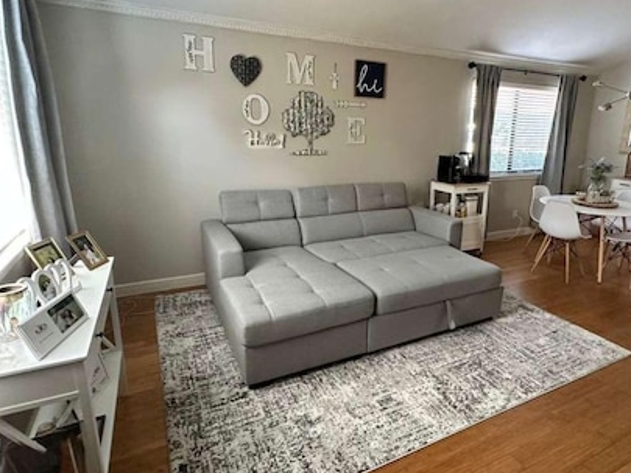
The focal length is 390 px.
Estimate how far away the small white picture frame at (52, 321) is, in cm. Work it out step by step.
Edges: (26, 345), (80, 302)
Physical span ~ 21.9 cm
Span in pixels = sqrt((80 - 26)**2 + (345 - 302)**2) = 69 px
Depth = focal length * physical span / span in pixels = 390 * 21.9 / 69 = 123.8 cm
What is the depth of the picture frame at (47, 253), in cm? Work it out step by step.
Edges: (30, 259), (58, 246)
Physical span ~ 13.8 cm
Span in pixels = sqrt((58 - 30)**2 + (259 - 246)**2) = 31 px
Depth = focal length * physical span / span in pixels = 390 * 13.8 / 31 = 173.6 cm
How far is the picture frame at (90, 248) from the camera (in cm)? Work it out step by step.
Edges: (75, 233), (99, 266)
Physical span ~ 20.6 cm
Span in pixels = sqrt((99 - 75)**2 + (266 - 233)**2) = 41 px
Depth = focal length * physical span / span in pixels = 390 * 20.6 / 41 = 196.0 cm
